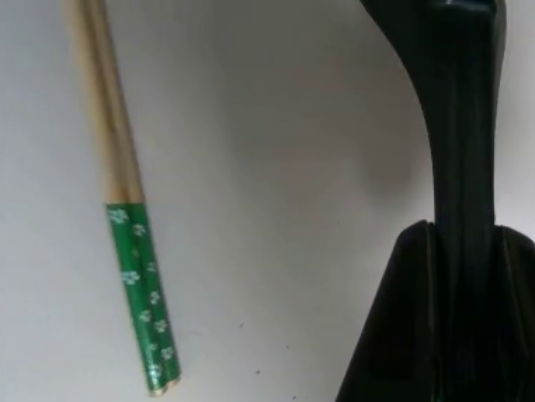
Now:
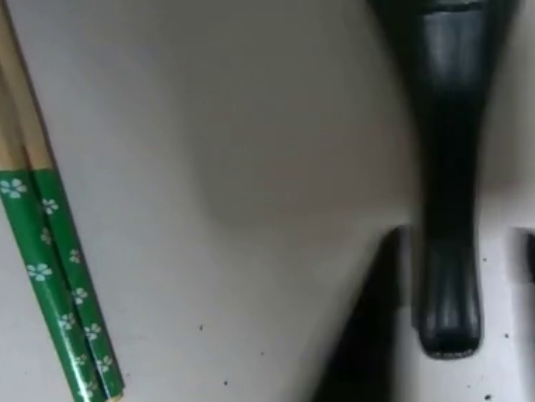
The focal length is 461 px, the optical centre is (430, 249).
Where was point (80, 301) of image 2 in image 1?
[154, 302]
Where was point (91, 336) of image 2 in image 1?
[160, 329]
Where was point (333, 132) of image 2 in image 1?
[345, 173]
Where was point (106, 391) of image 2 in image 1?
[167, 374]
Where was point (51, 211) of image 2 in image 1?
[140, 233]
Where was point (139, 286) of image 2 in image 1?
[198, 291]
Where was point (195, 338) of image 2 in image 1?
[237, 333]
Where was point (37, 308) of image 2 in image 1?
[126, 305]
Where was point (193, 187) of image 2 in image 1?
[241, 215]
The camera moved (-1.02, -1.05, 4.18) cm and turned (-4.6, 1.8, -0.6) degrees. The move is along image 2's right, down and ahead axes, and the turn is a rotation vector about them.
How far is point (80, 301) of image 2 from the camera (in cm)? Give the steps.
Match in image 1: (154, 302)
Lens distortion: small
Corrected for the turn = (154, 302) rotated by (4.6, -1.8, 0.6) degrees = (135, 262)
Disparity in x = 135 - 80 = 55 px
Pixels from centre = 135 - 430 = -295 px
Depth = (focal length * move right - pixels from centre * move ahead) / disparity = (461 * (-1.02) - (-295) * 4.18) / 55 = (-470.22 - (-1233.1)) / 55 = 762.88 / 55 = 13.9 cm
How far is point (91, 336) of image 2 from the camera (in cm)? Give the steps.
Match in image 1: (160, 329)
Lens distortion: small
Corrected for the turn = (160, 329) rotated by (4.6, -1.8, 0.6) degrees = (143, 290)
Disparity in x = 143 - 91 = 52 px
Pixels from centre = 143 - 430 = -287 px
Depth = (focal length * move right - pixels from centre * move ahead) / disparity = (461 * (-1.02) - (-287) * 4.18) / 52 = (-470.22 - (-1199.66)) / 52 = 729.44 / 52 = 14.0 cm
